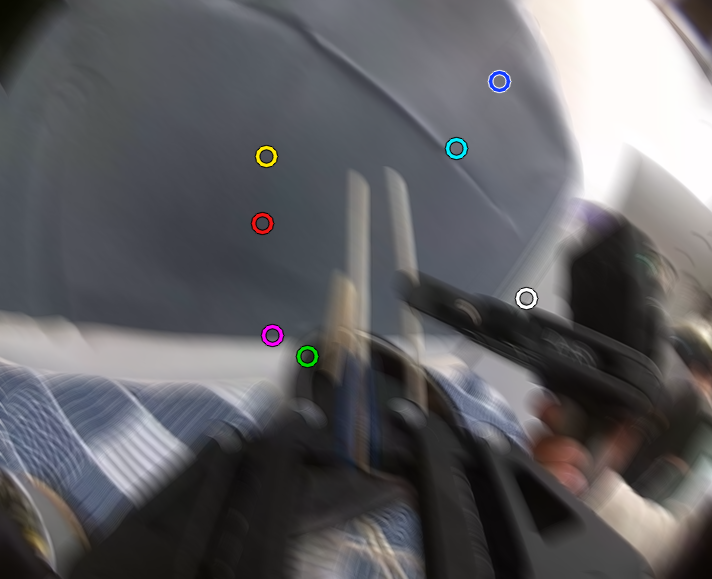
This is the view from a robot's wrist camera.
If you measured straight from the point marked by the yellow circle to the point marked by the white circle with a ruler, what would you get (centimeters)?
86.7 centimeters
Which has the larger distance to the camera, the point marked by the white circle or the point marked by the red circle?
the point marked by the white circle
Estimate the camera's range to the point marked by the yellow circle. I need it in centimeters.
19.1 centimeters
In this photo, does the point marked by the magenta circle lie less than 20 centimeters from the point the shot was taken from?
no
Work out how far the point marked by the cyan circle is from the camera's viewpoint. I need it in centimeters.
28.3 centimeters
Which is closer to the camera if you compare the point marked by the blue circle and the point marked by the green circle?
the point marked by the green circle
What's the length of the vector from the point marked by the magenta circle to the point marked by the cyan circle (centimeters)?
32.6 centimeters
